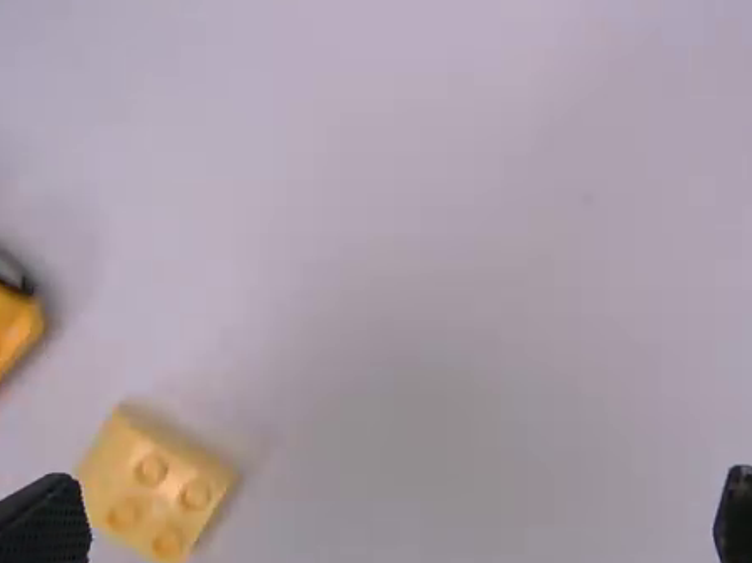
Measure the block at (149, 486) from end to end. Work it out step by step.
Physical span ≈ 4.5 cm
Opposite edges: (89, 450), (211, 523)
Apparent span = sqrt((211 - 89)^2 + (523 - 450)^2) = 142 px
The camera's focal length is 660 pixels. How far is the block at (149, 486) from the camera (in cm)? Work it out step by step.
Depth = focal length * physical span / apparent span = 660 * 4.5 / 142 = 20.9 cm
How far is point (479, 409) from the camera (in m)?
0.235
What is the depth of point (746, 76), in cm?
25.3
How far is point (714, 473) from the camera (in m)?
0.241
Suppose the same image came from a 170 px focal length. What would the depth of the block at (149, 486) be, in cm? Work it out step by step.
Depth = focal length * physical span / apparent span = 170 * 4.5 / 142 = 5.4 cm
